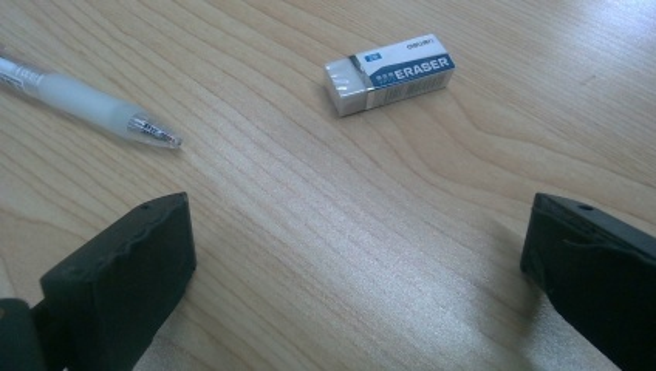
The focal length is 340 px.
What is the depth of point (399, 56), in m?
0.12
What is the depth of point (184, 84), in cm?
12.7
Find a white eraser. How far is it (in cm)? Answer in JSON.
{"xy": [390, 74], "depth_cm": 11.4}
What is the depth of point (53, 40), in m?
0.14
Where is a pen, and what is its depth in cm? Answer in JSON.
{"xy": [85, 99], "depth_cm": 11.2}
